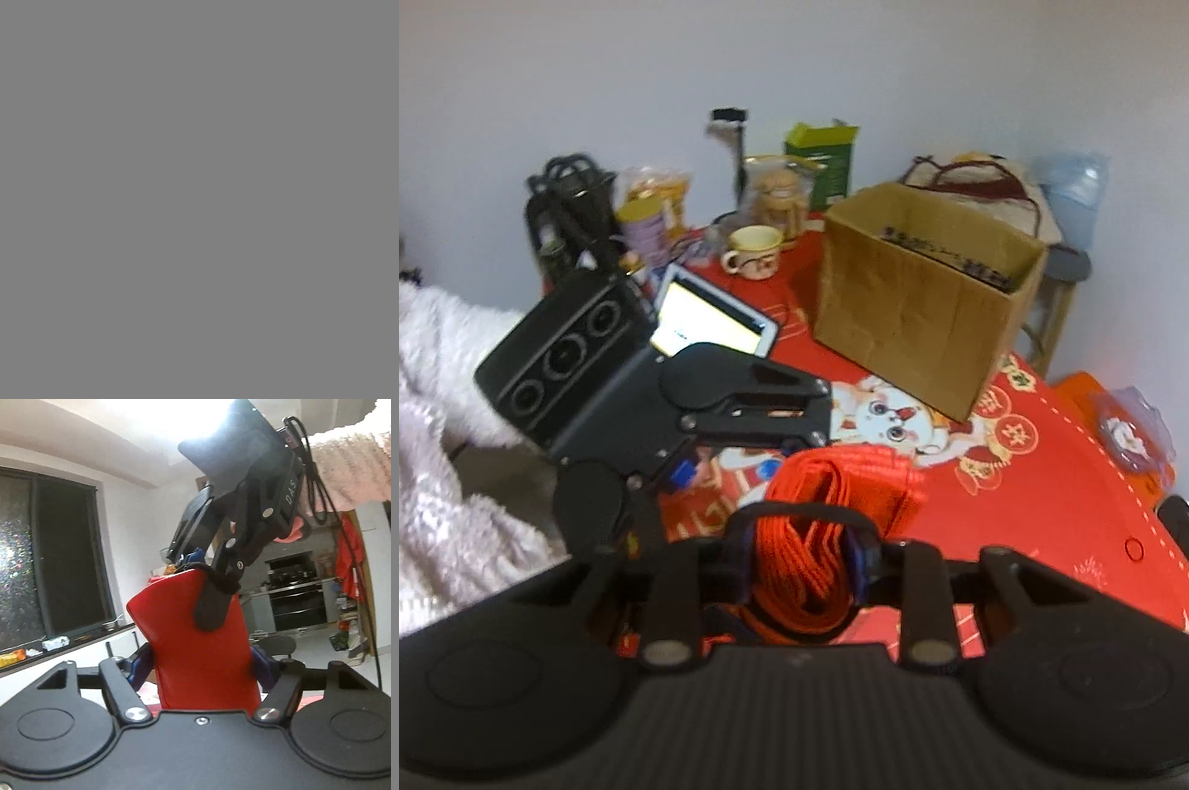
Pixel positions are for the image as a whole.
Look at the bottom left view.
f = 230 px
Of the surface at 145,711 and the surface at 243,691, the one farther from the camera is the surface at 243,691.
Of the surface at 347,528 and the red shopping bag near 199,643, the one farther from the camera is the surface at 347,528.
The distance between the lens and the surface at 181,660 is 12.5 cm.
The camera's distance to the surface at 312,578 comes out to 311.4 cm.
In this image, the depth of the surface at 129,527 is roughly 212.0 cm.
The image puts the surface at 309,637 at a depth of 297.2 cm.
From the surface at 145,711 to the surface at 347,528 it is 250.9 cm.
